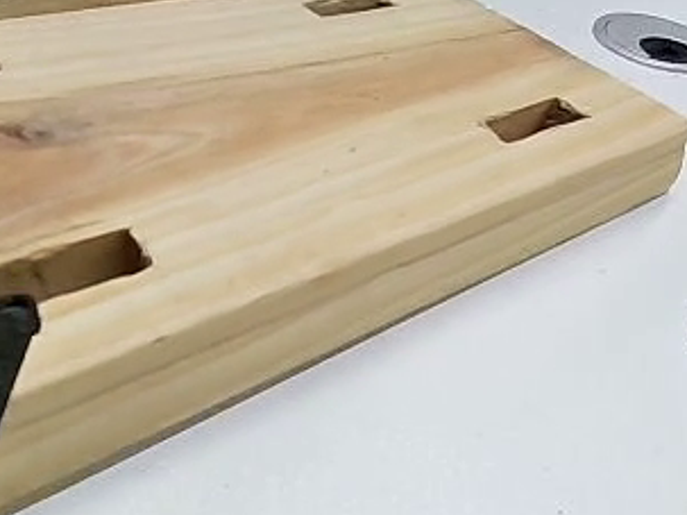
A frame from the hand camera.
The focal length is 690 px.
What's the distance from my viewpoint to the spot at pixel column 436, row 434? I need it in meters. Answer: 0.145 m
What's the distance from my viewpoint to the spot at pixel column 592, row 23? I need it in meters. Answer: 0.320 m
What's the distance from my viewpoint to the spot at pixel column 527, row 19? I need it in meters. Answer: 0.317 m
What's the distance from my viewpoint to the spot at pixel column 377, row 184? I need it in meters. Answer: 0.165 m
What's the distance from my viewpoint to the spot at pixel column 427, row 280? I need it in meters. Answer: 0.164 m
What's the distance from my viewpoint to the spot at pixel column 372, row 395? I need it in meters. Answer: 0.151 m
